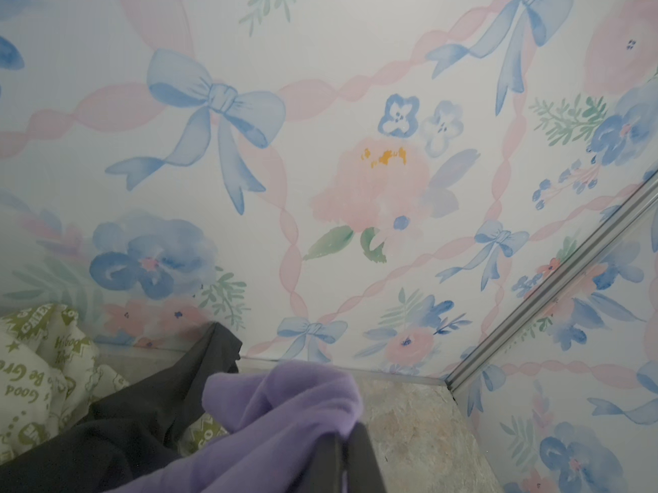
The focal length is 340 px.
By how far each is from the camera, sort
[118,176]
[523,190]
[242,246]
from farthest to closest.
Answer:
[523,190] > [242,246] > [118,176]

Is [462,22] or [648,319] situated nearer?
[462,22]

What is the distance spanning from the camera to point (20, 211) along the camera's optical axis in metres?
0.386

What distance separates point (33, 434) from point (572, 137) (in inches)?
31.17

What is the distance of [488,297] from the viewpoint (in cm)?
76.5

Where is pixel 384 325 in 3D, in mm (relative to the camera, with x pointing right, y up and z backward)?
(119, -158, -710)

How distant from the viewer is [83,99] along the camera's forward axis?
0.344 m

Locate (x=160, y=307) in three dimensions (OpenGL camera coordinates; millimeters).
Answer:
(-249, -85, -514)

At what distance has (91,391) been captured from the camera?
1.353 ft

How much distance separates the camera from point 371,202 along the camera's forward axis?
51.9 cm

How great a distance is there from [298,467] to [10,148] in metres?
0.429

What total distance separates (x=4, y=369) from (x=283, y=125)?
0.358m

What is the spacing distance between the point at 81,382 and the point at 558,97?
0.739 m

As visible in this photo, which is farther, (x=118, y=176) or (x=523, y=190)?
(x=523, y=190)

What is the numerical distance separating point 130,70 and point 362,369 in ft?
2.179

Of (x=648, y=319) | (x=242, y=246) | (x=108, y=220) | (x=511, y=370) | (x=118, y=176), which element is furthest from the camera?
(x=511, y=370)

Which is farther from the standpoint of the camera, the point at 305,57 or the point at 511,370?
the point at 511,370

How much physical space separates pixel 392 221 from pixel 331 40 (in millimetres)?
268

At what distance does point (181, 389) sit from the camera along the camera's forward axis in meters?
0.416

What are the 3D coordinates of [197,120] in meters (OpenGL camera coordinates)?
(-0.146, 0.131, -0.384)

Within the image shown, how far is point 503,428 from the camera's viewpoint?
806mm

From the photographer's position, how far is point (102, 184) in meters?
0.394

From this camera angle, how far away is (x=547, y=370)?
2.499 ft
